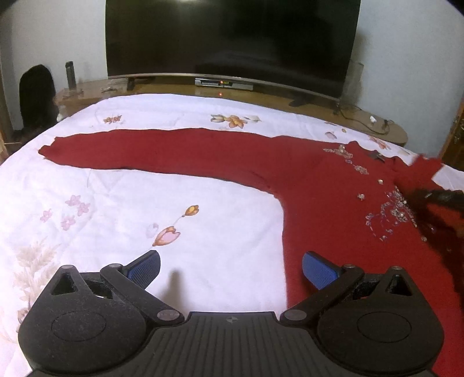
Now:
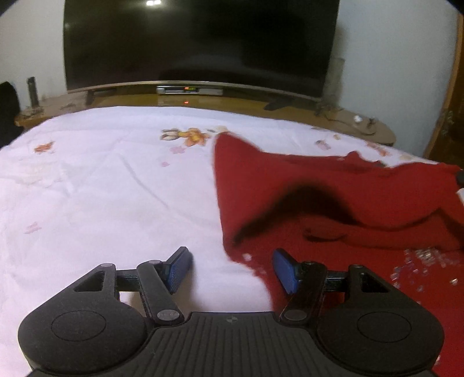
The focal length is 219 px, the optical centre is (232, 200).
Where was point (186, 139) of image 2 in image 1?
[229, 122]
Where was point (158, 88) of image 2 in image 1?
[195, 79]
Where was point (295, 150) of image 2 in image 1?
[308, 137]
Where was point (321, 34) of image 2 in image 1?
[341, 41]
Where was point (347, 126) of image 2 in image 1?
[362, 124]
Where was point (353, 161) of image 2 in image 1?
[352, 148]
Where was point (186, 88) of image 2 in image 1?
[221, 82]
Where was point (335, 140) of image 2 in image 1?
[342, 133]
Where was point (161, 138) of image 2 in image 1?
[211, 120]
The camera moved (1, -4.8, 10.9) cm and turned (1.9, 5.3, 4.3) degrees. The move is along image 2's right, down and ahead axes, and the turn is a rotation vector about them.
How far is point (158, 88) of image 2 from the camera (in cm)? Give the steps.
Match in image 1: (195, 79)
Lens distortion: too large to triangulate
Estimated depth: about 76.7 cm
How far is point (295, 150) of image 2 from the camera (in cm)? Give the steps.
Match in image 1: (308, 137)
Lens distortion: too large to triangulate
Estimated depth: about 30.7 cm
